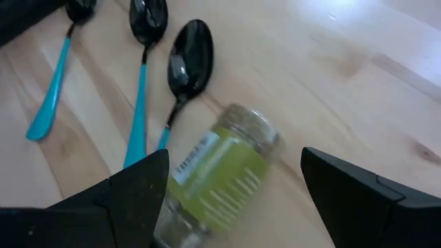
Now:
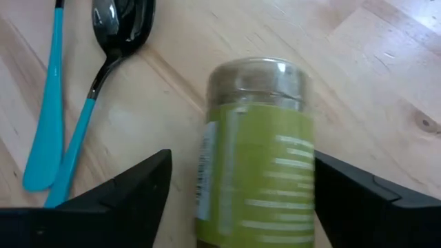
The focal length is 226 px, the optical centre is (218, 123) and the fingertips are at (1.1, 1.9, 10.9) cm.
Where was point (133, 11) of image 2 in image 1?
[199, 71]
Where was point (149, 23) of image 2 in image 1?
[208, 77]
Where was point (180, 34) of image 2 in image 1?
[229, 83]
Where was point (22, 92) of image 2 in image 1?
[117, 124]
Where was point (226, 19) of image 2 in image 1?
[264, 72]
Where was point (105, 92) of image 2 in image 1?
[175, 125]
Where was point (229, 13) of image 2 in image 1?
[267, 67]
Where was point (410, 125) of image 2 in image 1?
[412, 154]
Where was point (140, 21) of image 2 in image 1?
[203, 77]
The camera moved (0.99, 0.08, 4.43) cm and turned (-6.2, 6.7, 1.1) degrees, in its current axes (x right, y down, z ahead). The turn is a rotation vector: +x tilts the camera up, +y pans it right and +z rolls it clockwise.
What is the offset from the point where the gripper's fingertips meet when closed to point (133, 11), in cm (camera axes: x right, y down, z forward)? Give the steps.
Match in image 1: (199, 71)
Lens distortion: small
Corrected for the turn = (199, 71) rotated by (6.2, -6.7, -1.1) degrees = (170, 44)
Disparity in x = 170 - 133 = 37 px
Pixels from centre = 170 - 218 = -48 px
Depth = (focal length × move right - pixels from centre × move ahead) / disparity = (226 × 0.99 - (-48) × 4.43) / 37 = (223.74 - (-212.64)) / 37 = 436.38 / 37 = 11.8 cm
Right of the camera = (x - centre x) × depth / focal length = (133 - 218) × 11.8 / 226 = -4.4 cm
Down from the camera = (y - centre y) × depth / focal length = (11 - 123) × 11.8 / 226 = -5.8 cm
Offset = (right, down, depth) - fingertips = (-4.4, -5.8, 11.8) - (1.1, 1.9, 10.9) = (-5.5, -7.7, 0.9) cm
Would the fingertips close on that exact spot? no
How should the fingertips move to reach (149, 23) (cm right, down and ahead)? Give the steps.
Match in image 1: (208, 77)
Lens distortion: small
Corrected for the turn = (208, 77) rotated by (6.2, -6.7, -1.1) degrees = (179, 51)
Disparity in x = 179 - 149 = 30 px
Pixels from centre = 179 - 218 = -39 px
Depth = (focal length × move right - pixels from centre × move ahead) / disparity = (226 × 0.99 - (-39) × 4.43) / 30 = (223.74 - (-172.77)) / 30 = 396.51 / 30 = 13.2 cm
Right of the camera = (x - centre x) × depth / focal length = (149 - 218) × 13.2 / 226 = -4.0 cm
Down from the camera = (y - centre y) × depth / focal length = (23 - 123) × 13.2 / 226 = -5.8 cm
Offset = (right, down, depth) - fingertips = (-4.0, -5.8, 13.2) - (1.1, 1.9, 10.9) = (-5.1, -7.7, 2.3) cm
Would the fingertips close on that exact spot? no
